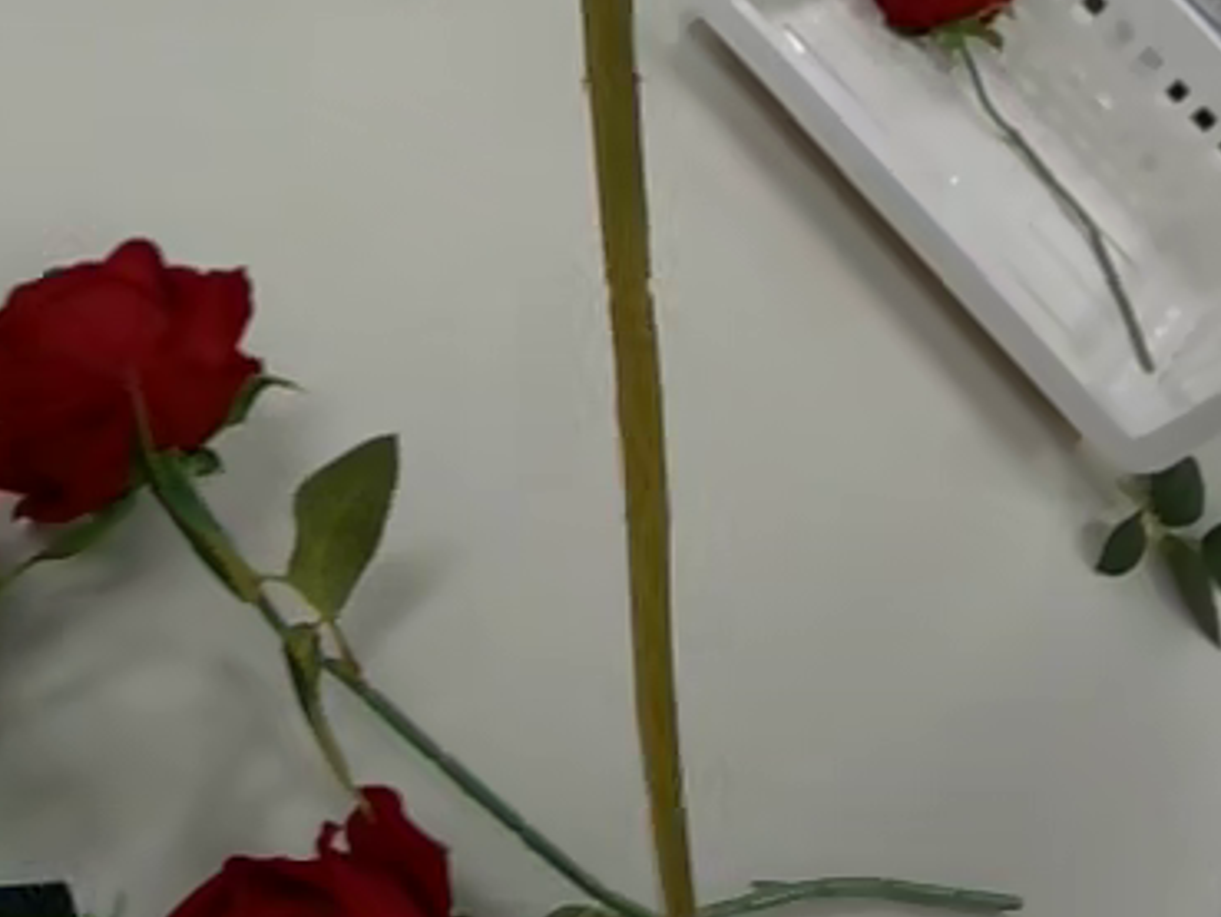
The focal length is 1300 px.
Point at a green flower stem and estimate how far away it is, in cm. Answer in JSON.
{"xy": [1100, 246], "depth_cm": 78.0}
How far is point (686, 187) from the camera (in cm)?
63.0
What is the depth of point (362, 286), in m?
0.497
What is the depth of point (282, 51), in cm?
54.4
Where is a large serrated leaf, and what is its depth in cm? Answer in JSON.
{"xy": [339, 518], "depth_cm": 37.9}
